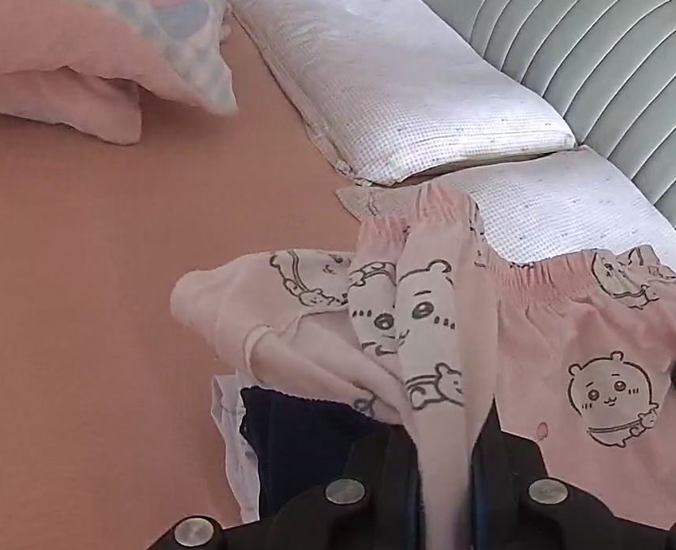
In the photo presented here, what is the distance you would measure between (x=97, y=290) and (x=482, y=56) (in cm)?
71.4

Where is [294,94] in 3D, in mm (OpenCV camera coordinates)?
(-62, -225, 590)

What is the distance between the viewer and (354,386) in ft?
0.36

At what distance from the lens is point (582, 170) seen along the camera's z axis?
22.74 inches

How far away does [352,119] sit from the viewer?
0.55m

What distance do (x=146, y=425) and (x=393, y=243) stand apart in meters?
0.24

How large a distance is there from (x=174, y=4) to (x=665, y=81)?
2.105 feet

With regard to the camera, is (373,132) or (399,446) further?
(373,132)

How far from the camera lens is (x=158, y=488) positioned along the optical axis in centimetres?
27.1

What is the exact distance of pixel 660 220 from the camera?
1.876 feet

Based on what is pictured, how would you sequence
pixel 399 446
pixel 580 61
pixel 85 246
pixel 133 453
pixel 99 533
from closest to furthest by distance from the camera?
1. pixel 399 446
2. pixel 99 533
3. pixel 133 453
4. pixel 85 246
5. pixel 580 61

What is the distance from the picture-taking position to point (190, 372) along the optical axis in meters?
0.33

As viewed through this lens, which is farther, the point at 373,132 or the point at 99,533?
the point at 373,132

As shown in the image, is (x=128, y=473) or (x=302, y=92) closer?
(x=128, y=473)

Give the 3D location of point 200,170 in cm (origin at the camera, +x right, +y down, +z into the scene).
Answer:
(-13.9, -10.1, 46.6)

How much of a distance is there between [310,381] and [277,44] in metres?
0.63

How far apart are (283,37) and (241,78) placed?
10.4cm

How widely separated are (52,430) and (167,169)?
27.2 centimetres

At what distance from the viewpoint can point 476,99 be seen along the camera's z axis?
62.3 centimetres

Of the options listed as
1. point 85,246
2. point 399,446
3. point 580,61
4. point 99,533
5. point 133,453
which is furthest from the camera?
point 580,61

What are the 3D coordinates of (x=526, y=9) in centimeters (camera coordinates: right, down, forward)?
(29.2, -44.4, 68.1)

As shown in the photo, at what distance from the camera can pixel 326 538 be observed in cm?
7.2

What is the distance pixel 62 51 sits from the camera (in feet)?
1.19
